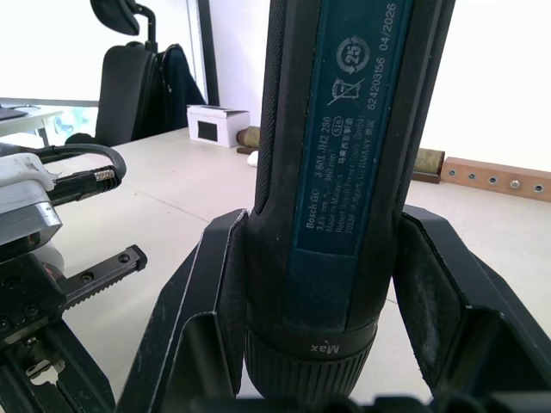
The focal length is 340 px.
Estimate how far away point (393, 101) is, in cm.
6.4
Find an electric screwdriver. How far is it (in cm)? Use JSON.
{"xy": [350, 75], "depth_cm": 6.3}
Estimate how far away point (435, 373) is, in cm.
6.5
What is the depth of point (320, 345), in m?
0.085
